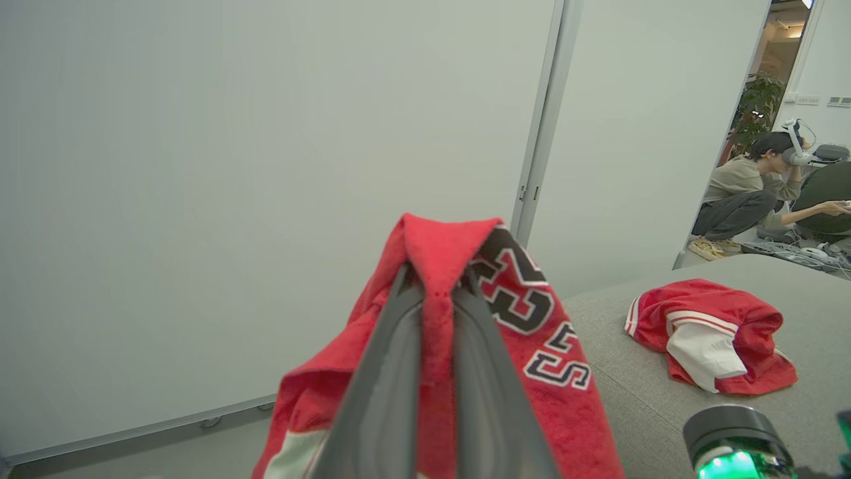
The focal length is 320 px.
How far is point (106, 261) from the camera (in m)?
0.43
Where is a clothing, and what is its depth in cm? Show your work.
Position in the image: (701, 321)
Edges: (700, 387), (729, 288)
Size in the image = √((729 - 700)² + (387 - 288)²) = 103 px
Real size ≈ 13.1 cm
Distance = focal length · real size / size in the image = 320 · 13.1 / 103 = 40.7 cm
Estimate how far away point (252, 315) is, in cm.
55.7
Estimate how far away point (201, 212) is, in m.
0.47
